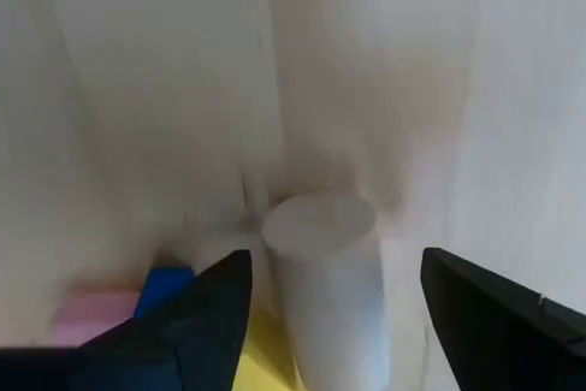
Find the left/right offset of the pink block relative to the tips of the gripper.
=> 0.072m left
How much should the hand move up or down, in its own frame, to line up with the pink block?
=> 0.017m down
